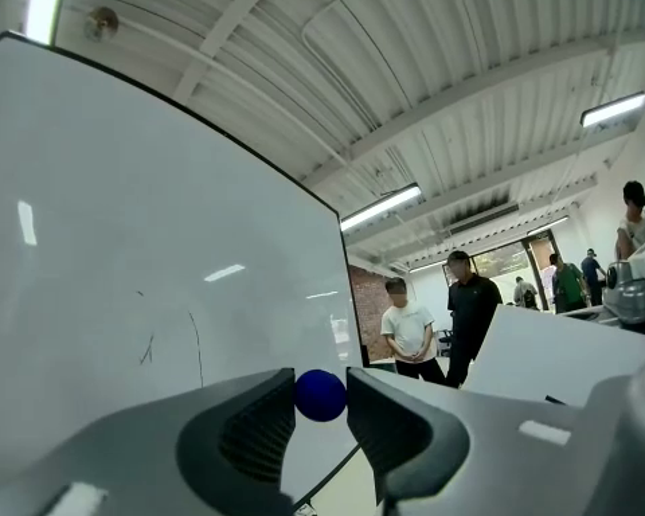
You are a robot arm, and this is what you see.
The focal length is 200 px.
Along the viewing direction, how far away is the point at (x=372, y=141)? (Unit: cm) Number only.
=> 181.6
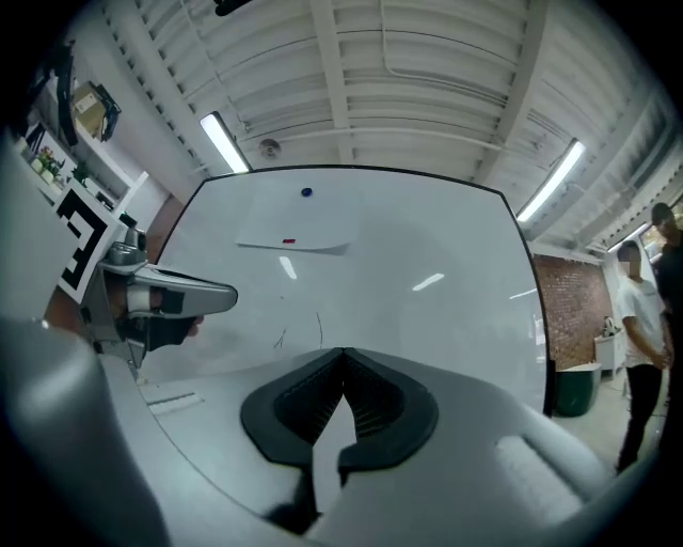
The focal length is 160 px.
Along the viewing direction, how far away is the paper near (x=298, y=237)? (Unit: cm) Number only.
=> 34.9
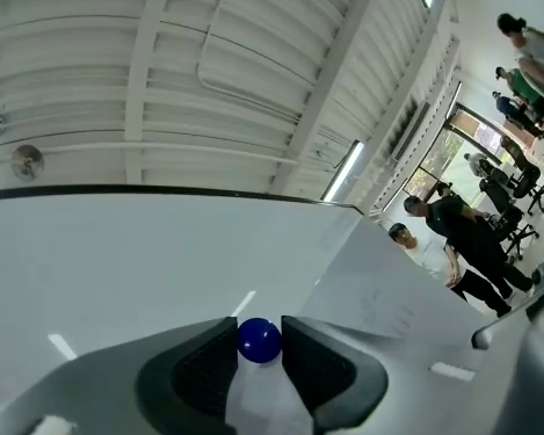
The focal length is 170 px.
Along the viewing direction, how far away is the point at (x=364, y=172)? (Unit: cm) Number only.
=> 299.3
